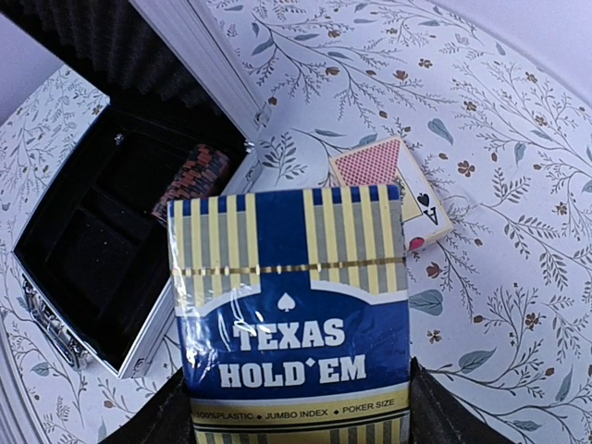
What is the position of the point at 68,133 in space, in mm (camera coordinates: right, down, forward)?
(-307, -116, 336)

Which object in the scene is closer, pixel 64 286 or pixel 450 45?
pixel 64 286

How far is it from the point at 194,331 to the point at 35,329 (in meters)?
0.30

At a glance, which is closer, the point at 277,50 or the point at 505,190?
the point at 505,190

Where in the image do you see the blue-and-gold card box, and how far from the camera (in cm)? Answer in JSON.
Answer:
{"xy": [297, 314], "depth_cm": 7.8}

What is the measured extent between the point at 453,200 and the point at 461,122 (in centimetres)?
8.9

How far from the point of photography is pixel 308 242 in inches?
3.17

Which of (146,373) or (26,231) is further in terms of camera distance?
(26,231)

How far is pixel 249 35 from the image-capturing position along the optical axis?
1.173 ft

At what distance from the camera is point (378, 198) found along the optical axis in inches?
3.26

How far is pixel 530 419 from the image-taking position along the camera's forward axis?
0.16 meters

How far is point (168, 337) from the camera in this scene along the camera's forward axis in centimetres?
22.3

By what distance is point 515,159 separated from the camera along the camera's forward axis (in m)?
0.25

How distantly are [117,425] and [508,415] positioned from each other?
312 mm

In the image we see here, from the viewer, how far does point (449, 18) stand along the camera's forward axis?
0.34m

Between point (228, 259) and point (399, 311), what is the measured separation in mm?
47

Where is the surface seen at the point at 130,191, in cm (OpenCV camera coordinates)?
(-16.0, -2.8, 27.4)

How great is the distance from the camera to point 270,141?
283 millimetres
